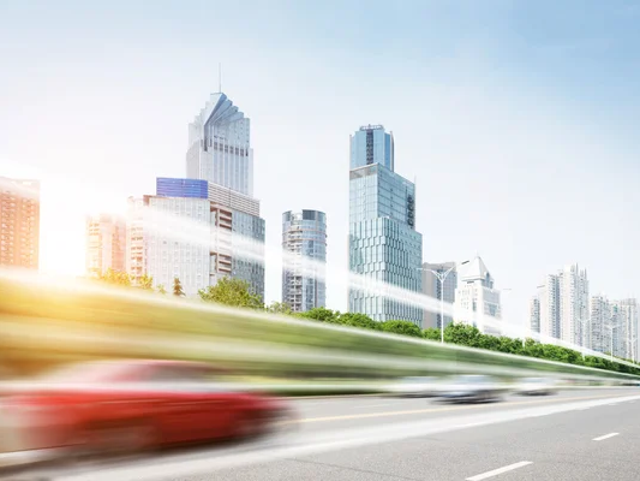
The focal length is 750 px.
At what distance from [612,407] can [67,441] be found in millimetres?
21132

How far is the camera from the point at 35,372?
1982 centimetres

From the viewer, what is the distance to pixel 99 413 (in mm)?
8572

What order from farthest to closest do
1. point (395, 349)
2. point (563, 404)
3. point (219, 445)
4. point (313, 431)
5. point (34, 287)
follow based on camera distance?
point (395, 349) → point (563, 404) → point (34, 287) → point (313, 431) → point (219, 445)

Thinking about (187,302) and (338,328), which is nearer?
(187,302)

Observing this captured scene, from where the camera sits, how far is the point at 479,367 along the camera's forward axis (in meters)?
53.0

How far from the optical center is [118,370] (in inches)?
360

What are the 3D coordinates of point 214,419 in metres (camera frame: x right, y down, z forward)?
(-1.46, 2.46, 10.35)

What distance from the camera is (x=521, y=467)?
9.67 m

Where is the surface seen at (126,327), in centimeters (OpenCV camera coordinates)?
(-676, 305, 2617)

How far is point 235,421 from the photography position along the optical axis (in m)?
10.7

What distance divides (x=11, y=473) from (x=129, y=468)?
4.42ft

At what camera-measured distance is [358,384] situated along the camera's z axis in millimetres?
37651

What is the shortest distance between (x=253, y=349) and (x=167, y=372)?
2162cm

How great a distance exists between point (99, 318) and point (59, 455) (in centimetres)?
1716

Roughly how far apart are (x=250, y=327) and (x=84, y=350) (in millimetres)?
8433

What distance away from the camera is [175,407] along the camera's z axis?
380 inches

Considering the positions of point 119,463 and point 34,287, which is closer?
point 119,463

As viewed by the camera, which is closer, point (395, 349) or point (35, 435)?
point (35, 435)

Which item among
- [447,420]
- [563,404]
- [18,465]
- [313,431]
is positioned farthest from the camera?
[563,404]

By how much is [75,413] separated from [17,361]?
1266cm

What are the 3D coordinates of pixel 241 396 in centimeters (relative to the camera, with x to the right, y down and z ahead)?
(-115, 228, 1099)

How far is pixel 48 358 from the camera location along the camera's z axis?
21626 millimetres
